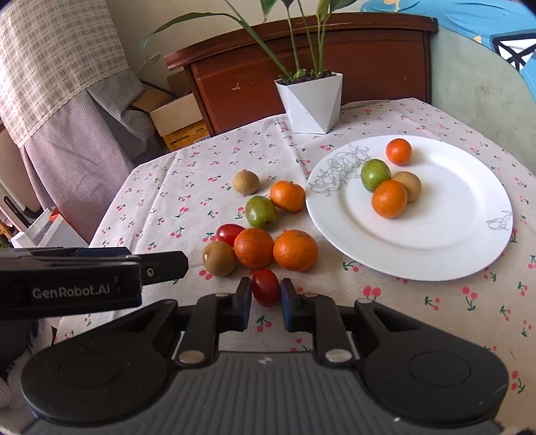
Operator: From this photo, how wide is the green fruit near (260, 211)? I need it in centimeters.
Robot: 2.7 cm
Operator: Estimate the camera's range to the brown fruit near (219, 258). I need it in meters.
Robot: 0.183 m
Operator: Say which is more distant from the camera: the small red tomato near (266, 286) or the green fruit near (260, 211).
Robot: The green fruit
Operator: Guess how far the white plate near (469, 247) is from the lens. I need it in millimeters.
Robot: 140 mm
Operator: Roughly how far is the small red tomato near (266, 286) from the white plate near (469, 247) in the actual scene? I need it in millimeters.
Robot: 154 mm
